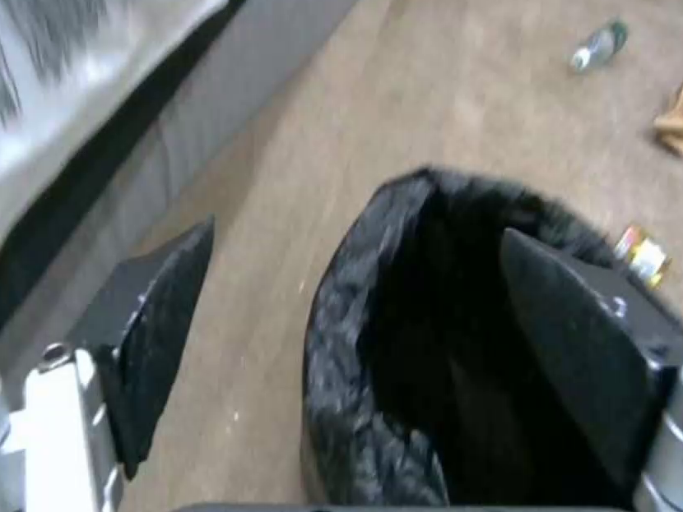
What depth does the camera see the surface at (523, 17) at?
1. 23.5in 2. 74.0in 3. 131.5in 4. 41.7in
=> 4
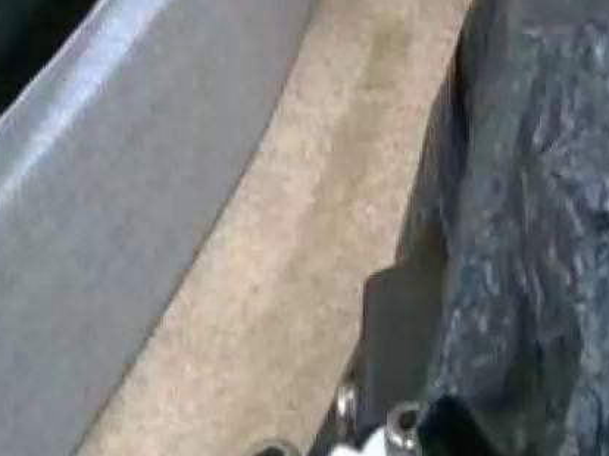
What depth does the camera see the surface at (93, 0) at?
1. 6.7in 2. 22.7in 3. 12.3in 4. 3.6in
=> 2
